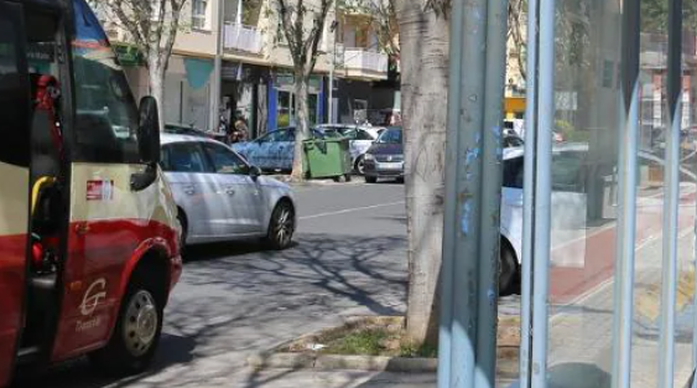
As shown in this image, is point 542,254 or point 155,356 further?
point 155,356

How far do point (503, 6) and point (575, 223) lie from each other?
0.65 metres

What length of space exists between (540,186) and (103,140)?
5694 millimetres

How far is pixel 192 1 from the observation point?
46.3m

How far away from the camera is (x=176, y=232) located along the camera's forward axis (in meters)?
9.82

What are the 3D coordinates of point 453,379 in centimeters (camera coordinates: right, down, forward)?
(28, 50, 374)

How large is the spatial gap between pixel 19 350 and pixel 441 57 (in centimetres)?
339

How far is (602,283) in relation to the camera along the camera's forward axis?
14.1 feet

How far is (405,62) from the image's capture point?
9.68m

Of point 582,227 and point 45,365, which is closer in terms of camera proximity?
point 582,227

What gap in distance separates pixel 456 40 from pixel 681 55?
2.31 metres

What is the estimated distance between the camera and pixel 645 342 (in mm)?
5109

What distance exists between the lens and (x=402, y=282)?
574 inches

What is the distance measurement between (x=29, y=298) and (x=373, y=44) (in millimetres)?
56493

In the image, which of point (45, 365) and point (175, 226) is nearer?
point (45, 365)

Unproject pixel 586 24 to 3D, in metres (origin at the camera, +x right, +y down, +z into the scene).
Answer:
(0.68, -0.49, 3.92)

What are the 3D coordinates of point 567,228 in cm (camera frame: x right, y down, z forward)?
(60, 9, 377)

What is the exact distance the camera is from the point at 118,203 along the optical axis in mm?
8769

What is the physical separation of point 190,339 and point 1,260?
3.76 m

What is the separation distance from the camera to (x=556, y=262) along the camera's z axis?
11.9 ft

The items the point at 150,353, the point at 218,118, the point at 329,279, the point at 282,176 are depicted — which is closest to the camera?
the point at 150,353

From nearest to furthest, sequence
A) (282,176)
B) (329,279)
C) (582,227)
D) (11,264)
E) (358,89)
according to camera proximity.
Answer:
(582,227), (11,264), (329,279), (282,176), (358,89)

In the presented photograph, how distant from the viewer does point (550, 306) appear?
349 cm
